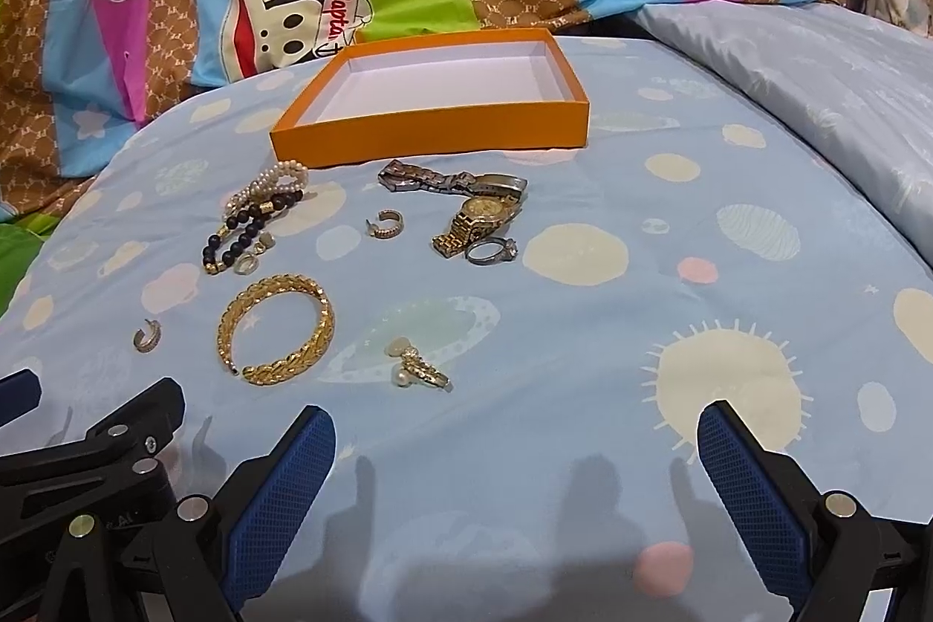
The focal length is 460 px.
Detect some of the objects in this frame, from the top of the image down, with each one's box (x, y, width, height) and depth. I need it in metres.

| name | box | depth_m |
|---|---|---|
| orange box lid | [270, 28, 319, 140] | 0.362 |
| white pearl bracelet | [224, 161, 84, 55] | 0.244 |
| black bead bracelet | [202, 189, 101, 86] | 0.246 |
| gold wristwatch | [432, 195, 90, 63] | 0.217 |
| silver ring | [465, 236, 53, 30] | 0.215 |
| gold bracelet | [216, 274, 118, 112] | 0.169 |
| gold hoop earring | [132, 319, 30, 34] | 0.177 |

